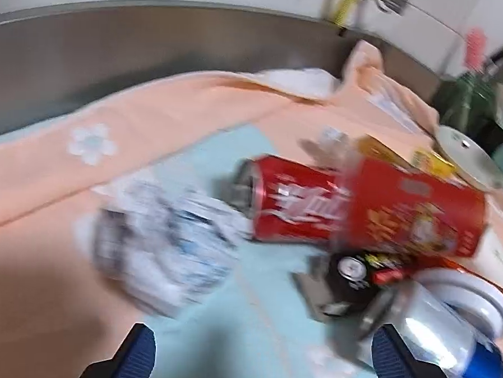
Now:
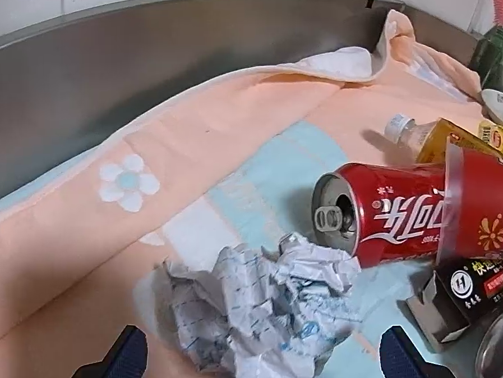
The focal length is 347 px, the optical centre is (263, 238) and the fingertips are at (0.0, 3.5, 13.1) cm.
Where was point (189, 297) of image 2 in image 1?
[116, 224]
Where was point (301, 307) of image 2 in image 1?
[184, 227]
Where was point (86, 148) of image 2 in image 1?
[64, 113]
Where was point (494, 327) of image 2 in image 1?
[374, 302]
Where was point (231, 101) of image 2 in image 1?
[191, 96]
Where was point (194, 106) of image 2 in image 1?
[159, 95]
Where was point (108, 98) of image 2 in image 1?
[90, 76]
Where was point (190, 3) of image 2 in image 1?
[179, 10]
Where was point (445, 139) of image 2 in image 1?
[366, 152]
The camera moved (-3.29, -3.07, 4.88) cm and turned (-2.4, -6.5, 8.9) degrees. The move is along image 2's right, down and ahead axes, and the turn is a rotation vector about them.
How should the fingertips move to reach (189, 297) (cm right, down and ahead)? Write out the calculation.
Same point in image 1: (116, 224)
Lens distortion: small
Corrected for the turn = (116, 224) rotated by (2.4, 6.5, -8.9) degrees = (159, 229)
Shift in y = 229 − 297 = -68 px
Pixels from centre = 229 − 238 = -9 px
Depth = (focal length × move down − pixels from centre × move ahead) / shift = (347 × (-3.07) − (-9) × 4.88) / (-68) = (-1065.29 − (-43.92)) / (-68) = -1021.37 / (-68) = 15.0 cm
Right of the camera = (x − centre x) × depth / focal length = (189 − 263) × 15.0 / 347 = -3.2 cm
Down from the camera = (y − centre y) × depth / focal length = (297 − 238) × 15.0 / 347 = 2.6 cm
From the fingertips = (right, down, depth) − fingertips = (-3.2, 2.6, 15.0) − (0.0, 3.5, 13.1) = (-3.2, -0.9, 1.9) cm
If I closed now, would that point be between the fingertips? no
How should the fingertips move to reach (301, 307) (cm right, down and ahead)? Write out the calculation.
Same point in image 1: (184, 227)
Lens distortion: small
Corrected for the turn = (184, 227) rotated by (2.4, 6.5, -8.9) degrees = (222, 222)
Shift in y = 222 − 307 = -85 px
Pixels from centre = 222 − 238 = -16 px
Depth = (focal length × move down − pixels from centre × move ahead) / shift = (347 × (-3.07) − (-16) × 4.88) / (-85) = (-1065.29 − (-78.08)) / (-85) = -987.21 / (-85) = 11.6 cm
Right of the camera = (x − centre x) × depth / focal length = (301 − 263) × 11.6 / 347 = 1.3 cm
Down from the camera = (y − centre y) × depth / focal length = (307 − 238) × 11.6 / 347 = 2.3 cm
From the fingertips = (right, down, depth) − fingertips = (1.3, 2.3, 11.6) − (0.0, 3.5, 13.1) = (1.3, -1.2, -1.5) cm
If I closed now, would that point be between the fingertips? maybe
